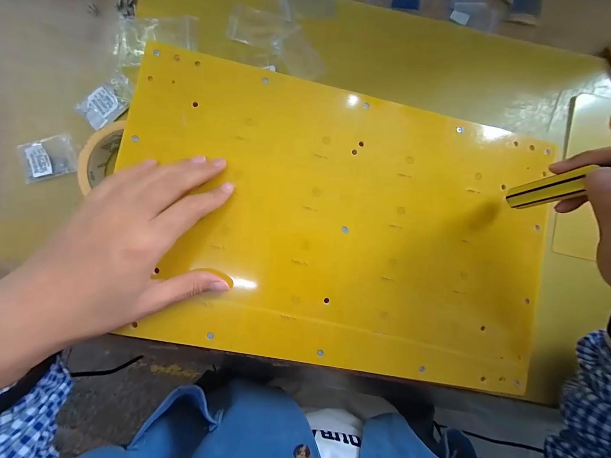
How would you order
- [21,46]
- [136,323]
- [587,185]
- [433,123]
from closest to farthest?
[587,185] < [136,323] < [433,123] < [21,46]

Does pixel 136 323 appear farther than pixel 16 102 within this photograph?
No

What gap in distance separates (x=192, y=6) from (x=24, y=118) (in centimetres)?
21.4

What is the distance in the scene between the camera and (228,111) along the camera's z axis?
0.741ft

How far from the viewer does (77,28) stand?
27.8 cm

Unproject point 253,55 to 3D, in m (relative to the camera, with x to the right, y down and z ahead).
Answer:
(-0.056, -0.187, 0.280)

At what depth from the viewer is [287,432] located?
22.7cm

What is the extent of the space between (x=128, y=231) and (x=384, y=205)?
0.200m

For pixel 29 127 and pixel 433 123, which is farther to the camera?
pixel 29 127

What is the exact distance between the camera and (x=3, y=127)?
0.892ft

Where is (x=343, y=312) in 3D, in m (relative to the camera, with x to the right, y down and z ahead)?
(0.033, 0.073, 0.228)

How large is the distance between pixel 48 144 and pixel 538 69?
0.542 metres

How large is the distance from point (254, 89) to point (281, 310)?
0.641 ft

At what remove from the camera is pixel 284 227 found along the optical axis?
22.8 centimetres

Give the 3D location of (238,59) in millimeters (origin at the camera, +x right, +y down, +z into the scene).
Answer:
(-72, -182, 278)

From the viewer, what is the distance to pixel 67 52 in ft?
0.901

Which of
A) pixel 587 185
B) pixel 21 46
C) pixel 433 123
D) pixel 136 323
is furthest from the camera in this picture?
pixel 21 46

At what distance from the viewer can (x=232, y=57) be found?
278 millimetres

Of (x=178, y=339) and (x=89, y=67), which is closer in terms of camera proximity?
(x=178, y=339)

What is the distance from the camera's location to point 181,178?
192mm

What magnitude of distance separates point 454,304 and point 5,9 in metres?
0.548

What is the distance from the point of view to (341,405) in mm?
347

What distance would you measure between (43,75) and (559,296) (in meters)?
0.651
